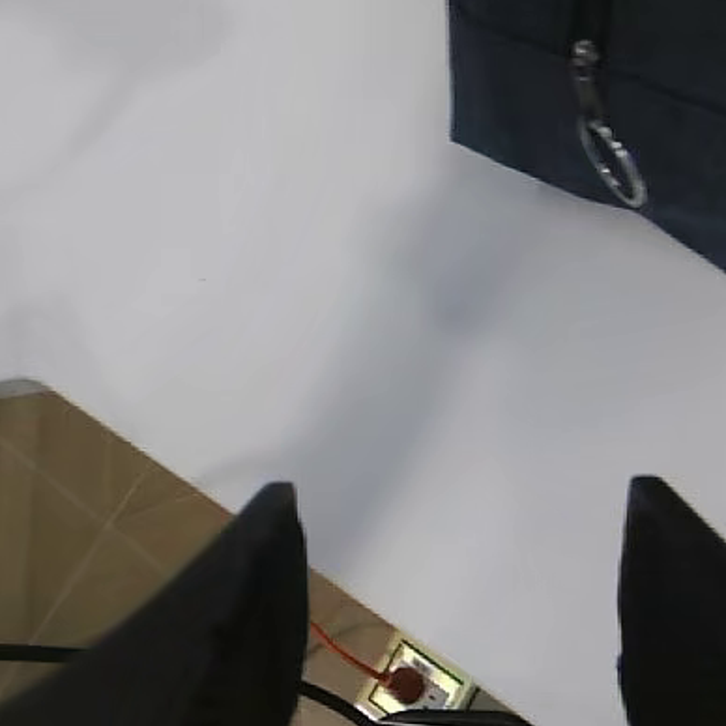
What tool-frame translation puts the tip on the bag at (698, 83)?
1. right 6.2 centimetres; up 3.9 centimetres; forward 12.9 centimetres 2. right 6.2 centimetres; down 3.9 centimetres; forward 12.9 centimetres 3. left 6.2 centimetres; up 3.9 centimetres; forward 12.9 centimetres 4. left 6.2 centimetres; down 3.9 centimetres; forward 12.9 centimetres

1.

